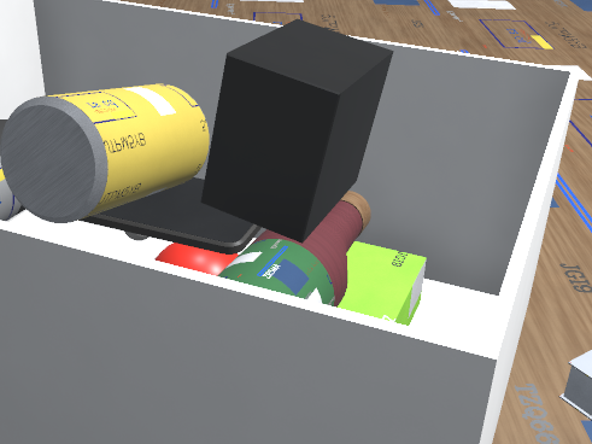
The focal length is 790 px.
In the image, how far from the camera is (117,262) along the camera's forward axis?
271 millimetres

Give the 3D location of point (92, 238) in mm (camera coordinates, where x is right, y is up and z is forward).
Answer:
(-156, -13, 608)

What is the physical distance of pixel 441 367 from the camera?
239 millimetres

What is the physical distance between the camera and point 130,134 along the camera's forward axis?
0.422 meters

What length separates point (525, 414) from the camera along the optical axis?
457 mm

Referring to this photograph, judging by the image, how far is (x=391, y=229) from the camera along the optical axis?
1.864 ft

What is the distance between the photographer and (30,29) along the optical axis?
602 mm

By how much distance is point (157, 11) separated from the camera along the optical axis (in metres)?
0.562

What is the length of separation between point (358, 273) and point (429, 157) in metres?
0.094

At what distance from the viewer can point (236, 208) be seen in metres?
0.426

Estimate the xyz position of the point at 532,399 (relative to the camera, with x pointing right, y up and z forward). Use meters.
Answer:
(0.141, -0.106, 0.468)
